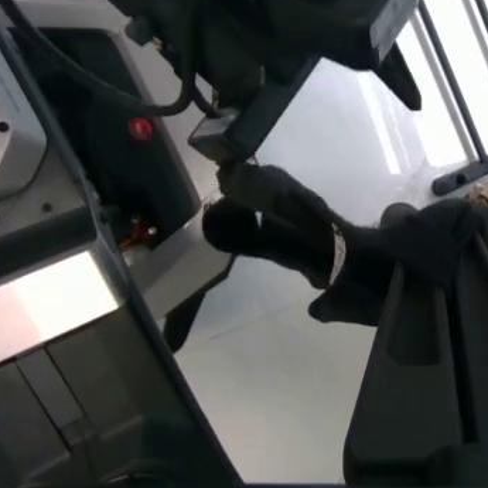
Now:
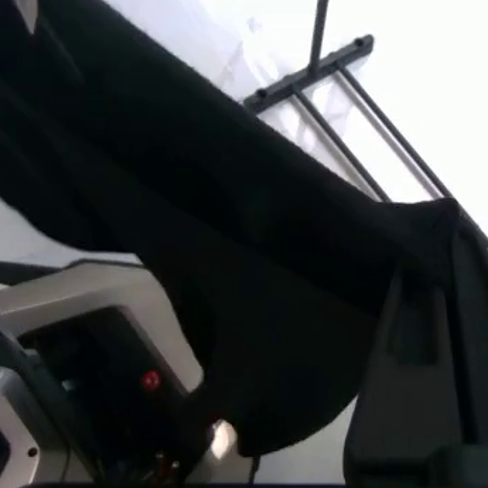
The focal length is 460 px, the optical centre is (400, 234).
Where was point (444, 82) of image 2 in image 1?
out of view
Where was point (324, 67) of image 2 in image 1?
out of view
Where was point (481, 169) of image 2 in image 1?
out of view
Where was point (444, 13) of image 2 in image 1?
out of view
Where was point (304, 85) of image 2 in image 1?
out of view
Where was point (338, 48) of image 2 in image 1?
out of view
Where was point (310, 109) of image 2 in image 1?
out of view
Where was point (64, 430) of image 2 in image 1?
[41, 120]
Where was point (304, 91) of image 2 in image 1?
out of view
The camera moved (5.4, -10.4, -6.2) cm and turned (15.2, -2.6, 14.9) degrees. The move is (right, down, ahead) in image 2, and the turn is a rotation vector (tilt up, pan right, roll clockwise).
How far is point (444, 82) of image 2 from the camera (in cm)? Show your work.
Match in image 1: out of view, so can't triangulate
Depth ≈ 129.1 cm
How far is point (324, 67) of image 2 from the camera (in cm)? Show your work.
Match in image 1: out of view, so can't triangulate
Depth ≈ 117.0 cm
